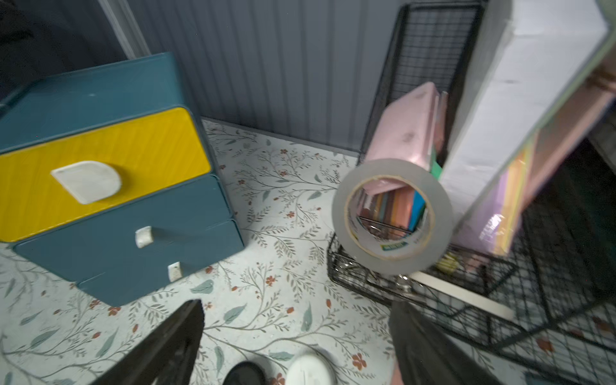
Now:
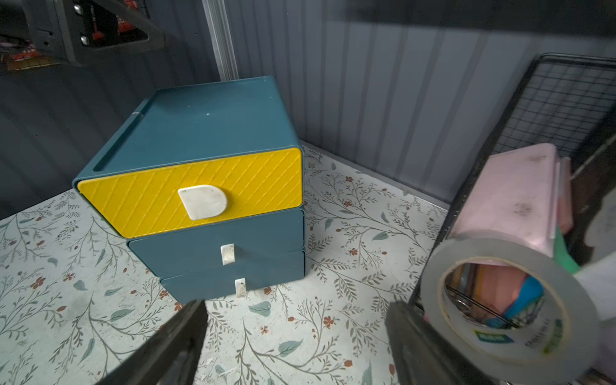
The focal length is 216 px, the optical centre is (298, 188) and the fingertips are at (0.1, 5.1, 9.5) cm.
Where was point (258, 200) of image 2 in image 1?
[159, 171]
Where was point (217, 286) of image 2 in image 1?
[150, 278]
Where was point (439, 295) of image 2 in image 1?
[346, 221]
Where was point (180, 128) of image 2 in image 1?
[54, 110]
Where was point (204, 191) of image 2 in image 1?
[86, 169]
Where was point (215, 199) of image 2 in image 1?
[103, 176]
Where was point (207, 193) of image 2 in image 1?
[91, 170]
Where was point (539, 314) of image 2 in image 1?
[424, 217]
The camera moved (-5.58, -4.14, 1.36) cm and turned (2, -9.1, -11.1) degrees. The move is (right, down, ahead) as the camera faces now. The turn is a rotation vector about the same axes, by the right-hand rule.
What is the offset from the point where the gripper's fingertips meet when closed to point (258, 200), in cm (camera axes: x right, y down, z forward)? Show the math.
In image 1: (159, 171)
Lens distortion: small
Corrected for the turn = (159, 171) rotated by (-2, 9.1, 11.1) degrees = (208, 159)
Disparity in x = 208 − 258 = -50 px
Pixels from centre = 208 − 298 = -90 px
Depth = (focal length × move right − pixels from centre × move ahead) / disparity = (216 × (-5.58) − (-90) × 1.36) / (-50) = (-1205.28 − (-122.4)) / (-50) = -1082.88 / (-50) = 21.7 cm
Right of the camera = (x − centre x) × depth / focal length = (258 − 298) × 21.7 / 216 = -4.0 cm
Down from the camera = (y − centre y) × depth / focal length = (200 − 188) × 21.7 / 216 = 1.2 cm
From the fingertips = (right, down, depth) − fingertips = (-4.0, 1.2, 21.7) − (0.1, 5.1, 9.5) = (-4.1, -3.9, 12.2) cm
Between the fingers? no
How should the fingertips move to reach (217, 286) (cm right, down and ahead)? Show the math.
In image 1: (150, 278)
Lens distortion: small
Corrected for the turn = (150, 278) rotated by (-2, 9.1, 11.1) degrees = (181, 253)
Disparity in x = 181 − 217 = -36 px
Pixels from centre = 181 − 298 = -117 px
Depth = (focal length × move right − pixels from centre × move ahead) / disparity = (216 × (-5.58) − (-117) × 1.36) / (-36) = (-1205.28 − (-159.12)) / (-36) = -1046.16 / (-36) = 29.1 cm
Right of the camera ≈ -11.0 cm
Down from the camera ≈ 12.4 cm
From the fingertips = (right, down, depth) − fingertips = (-11.0, 12.4, 29.1) − (0.1, 5.1, 9.5) = (-11.1, 7.3, 19.6) cm
Between the fingers? no
